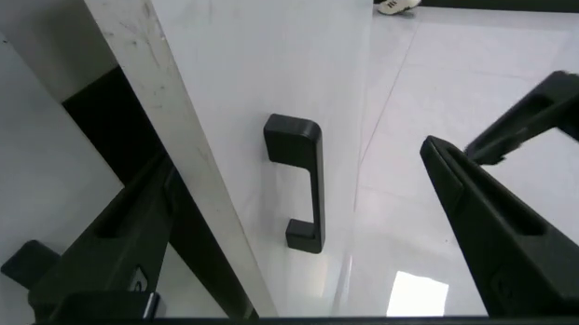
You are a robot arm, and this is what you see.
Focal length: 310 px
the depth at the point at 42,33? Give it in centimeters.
11.1
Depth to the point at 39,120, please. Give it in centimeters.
11.5
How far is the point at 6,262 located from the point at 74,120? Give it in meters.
0.059
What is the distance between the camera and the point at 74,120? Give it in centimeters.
12.6
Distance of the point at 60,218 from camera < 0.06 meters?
no
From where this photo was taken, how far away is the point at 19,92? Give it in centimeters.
10.7
